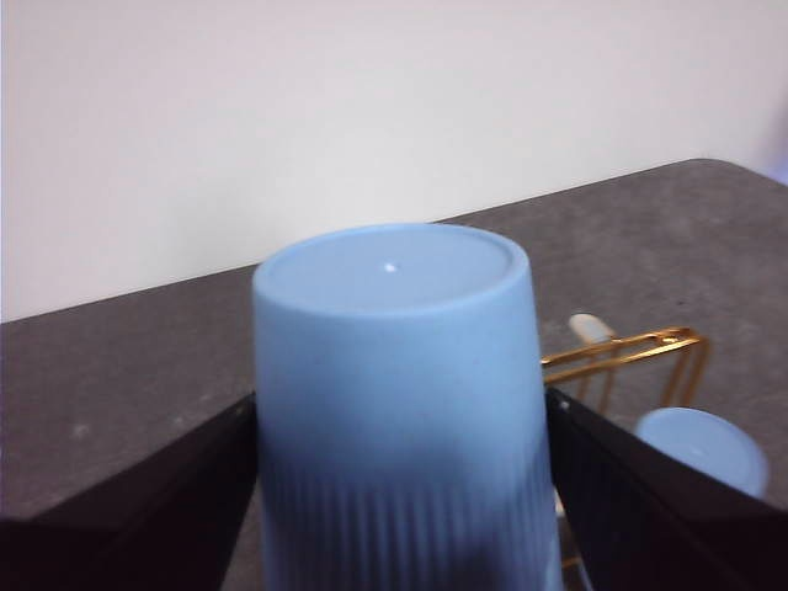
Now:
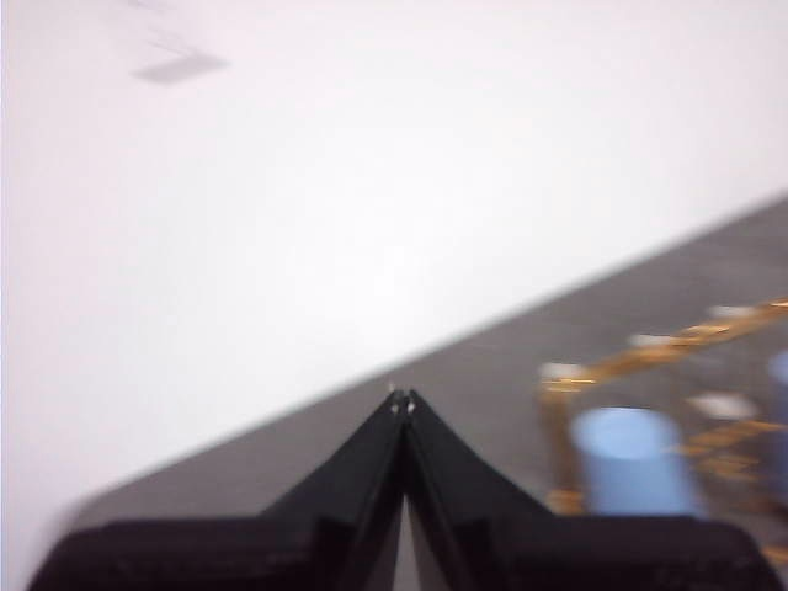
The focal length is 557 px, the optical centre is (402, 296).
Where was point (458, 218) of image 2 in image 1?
[301, 130]
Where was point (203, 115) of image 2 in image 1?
out of view
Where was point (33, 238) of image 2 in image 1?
out of view
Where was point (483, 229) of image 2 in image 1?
[333, 152]
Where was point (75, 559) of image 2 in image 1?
on the gripper
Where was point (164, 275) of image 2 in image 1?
out of view
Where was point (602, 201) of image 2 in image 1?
[486, 148]
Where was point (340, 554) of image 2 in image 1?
on the gripper
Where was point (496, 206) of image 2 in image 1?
[355, 125]
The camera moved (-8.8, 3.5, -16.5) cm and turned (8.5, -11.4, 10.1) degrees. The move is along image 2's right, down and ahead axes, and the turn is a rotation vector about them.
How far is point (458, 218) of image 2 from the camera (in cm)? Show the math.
In image 1: (301, 130)
Lens distortion: small
Without the rotation = (301, 130) rotated by (-8.5, 11.4, -10.1) degrees = (395, 229)
Parallax in x = 395 - 458 = -63 px
Pixels from centre = 395 - 402 = -7 px
Depth = (focal length · move right - pixels from centre · move ahead) / parallax = (557 · (-8.8) - (-7) · (-16.5)) / (-63) = (-4901.6 - 115.5) / (-63) = -5017.1 / (-63) = 79.6 cm
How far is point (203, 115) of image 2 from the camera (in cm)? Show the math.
In image 1: out of view, so can't triangulate
Depth by eye ≈ 65.5 cm
